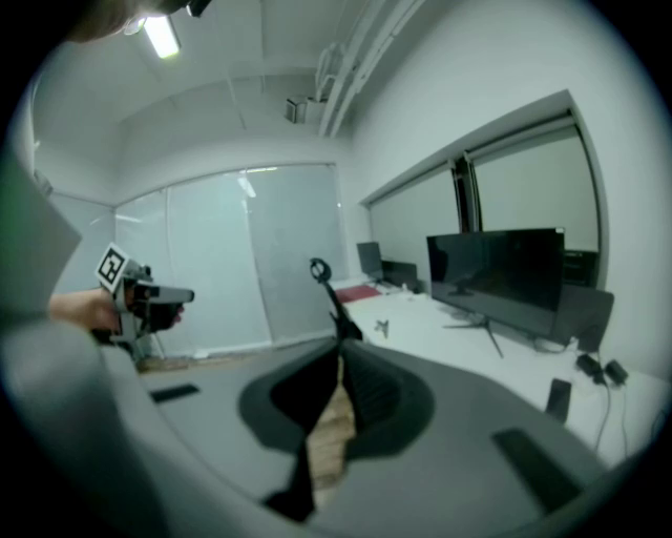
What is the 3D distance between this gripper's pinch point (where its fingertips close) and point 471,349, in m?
0.72

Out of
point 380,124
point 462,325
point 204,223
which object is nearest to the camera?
point 462,325

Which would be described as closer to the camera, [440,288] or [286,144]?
[440,288]

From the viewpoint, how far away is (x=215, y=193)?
160.5cm

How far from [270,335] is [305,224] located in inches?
60.71

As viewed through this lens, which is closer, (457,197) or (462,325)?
(462,325)

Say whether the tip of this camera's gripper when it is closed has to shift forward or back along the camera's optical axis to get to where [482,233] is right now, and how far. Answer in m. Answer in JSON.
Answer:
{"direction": "forward", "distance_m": 0.370}

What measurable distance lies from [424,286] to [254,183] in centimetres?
226.7

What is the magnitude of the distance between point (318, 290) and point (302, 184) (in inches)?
55.60

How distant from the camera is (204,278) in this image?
163.7 cm

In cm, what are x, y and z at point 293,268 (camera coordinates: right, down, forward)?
(-60.4, 4.5, 194.5)

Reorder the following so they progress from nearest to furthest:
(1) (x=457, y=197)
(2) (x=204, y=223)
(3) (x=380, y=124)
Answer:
(1) (x=457, y=197)
(3) (x=380, y=124)
(2) (x=204, y=223)

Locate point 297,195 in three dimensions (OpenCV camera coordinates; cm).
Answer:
(-56.1, -88.6, 189.9)

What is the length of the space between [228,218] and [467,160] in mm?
2416

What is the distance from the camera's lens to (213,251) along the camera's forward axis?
5.433 ft

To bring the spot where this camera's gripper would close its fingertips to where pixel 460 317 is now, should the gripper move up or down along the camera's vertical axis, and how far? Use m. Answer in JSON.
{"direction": "down", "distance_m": 0.235}

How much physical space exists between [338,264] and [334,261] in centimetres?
7.2

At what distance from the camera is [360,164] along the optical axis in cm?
187.6

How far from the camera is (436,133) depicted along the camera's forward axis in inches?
30.42

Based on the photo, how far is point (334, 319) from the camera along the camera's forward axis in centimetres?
122.1

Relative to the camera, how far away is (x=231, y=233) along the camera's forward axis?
171.0 cm

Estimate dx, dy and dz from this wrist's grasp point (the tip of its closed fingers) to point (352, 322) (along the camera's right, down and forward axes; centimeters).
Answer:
(8.3, 34.3, 95.0)

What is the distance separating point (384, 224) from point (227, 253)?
6.481ft

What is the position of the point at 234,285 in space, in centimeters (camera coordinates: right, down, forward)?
(-134.0, 25.7, 176.1)

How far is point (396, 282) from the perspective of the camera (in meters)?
1.46

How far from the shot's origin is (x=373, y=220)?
210.2cm

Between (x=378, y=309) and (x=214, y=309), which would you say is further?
(x=214, y=309)
